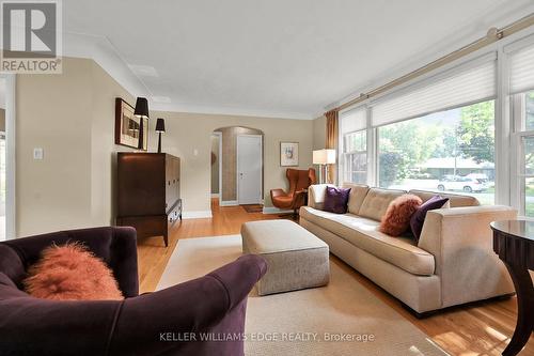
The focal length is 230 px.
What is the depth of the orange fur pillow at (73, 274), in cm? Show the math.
Opposite edges: (24, 282), (118, 282)
True span ~ 32.0 cm
Span in the image = 118 - 24 = 94 px
Depth = focal length * true span / span in the image = 230 * 32.0 / 94 = 78.3 cm
